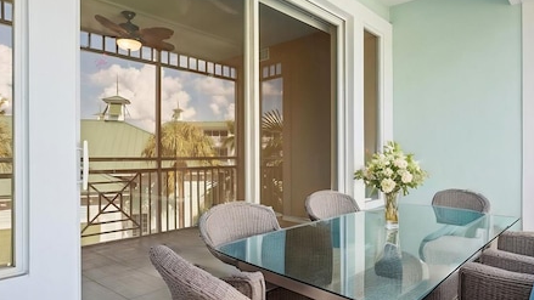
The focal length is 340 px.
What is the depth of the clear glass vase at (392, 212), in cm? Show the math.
Edges: (391, 192), (391, 229)
Actual size ≈ 25.6 cm
Apparent size = 229 - 192 = 37 px
Distance = focal length · actual size / apparent size = 340 · 25.6 / 37 = 235.2 cm
